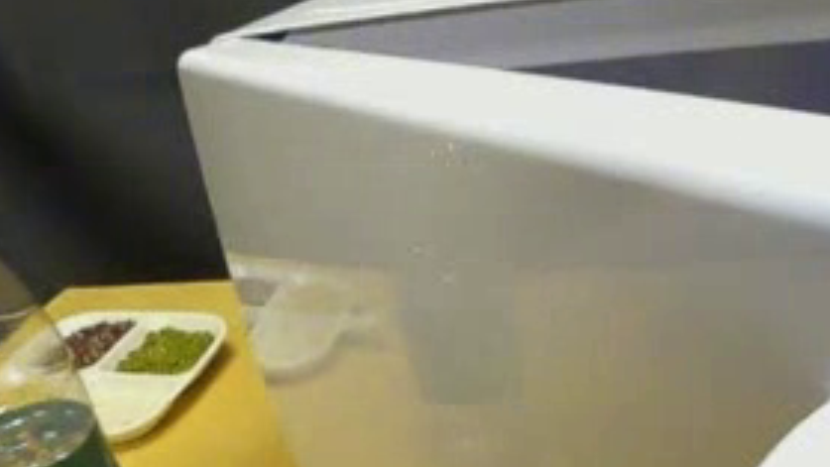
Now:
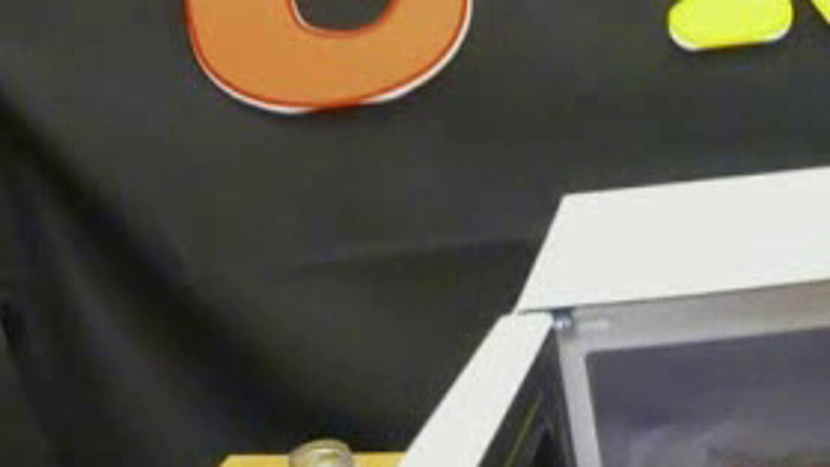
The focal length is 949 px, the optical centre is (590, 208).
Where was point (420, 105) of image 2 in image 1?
out of view
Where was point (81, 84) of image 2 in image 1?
out of view
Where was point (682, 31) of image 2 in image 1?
out of view
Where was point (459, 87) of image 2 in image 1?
out of view
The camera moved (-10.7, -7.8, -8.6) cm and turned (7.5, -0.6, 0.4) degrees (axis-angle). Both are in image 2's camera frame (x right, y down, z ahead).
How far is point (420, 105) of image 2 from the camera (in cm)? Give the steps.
Match in image 1: out of view, so can't triangulate
Depth ≈ 79.7 cm
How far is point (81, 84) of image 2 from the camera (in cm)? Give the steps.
Match in image 1: out of view, so can't triangulate
Depth ≈ 76.2 cm
